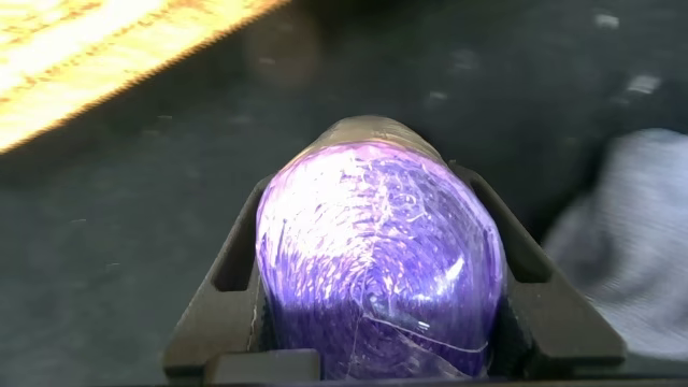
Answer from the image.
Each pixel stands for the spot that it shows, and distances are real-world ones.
**How far are the point at (589, 321) and the point at (453, 273) from each other? Round it.**
approximately 0.03 metres

**Determine the additional camera distance of the point at (135, 63) over the point at (453, 273). Round it.**
approximately 0.08 metres

**Is the point at (487, 166) or the point at (589, 321) the nearer one?**
the point at (589, 321)

**Depth to the point at (419, 112), please. Round it.**
approximately 0.16 metres

**Range to the point at (69, 94)? Round it.**
approximately 0.15 metres

**Is the gap between the camera and the point at (657, 153) smaller than 0.06 metres?**
no

